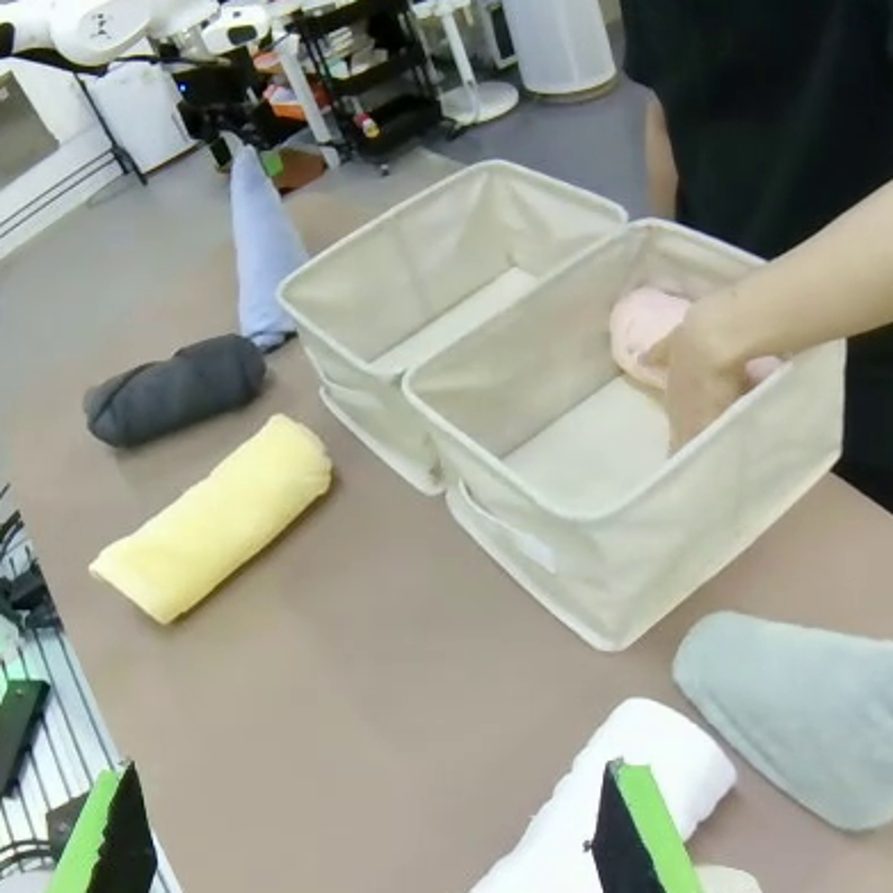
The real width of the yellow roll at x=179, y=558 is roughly 81 mm.
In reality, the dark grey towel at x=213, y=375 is 76 mm wide.
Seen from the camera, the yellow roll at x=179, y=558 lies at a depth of 700 mm.
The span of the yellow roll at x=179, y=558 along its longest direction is 217 mm.
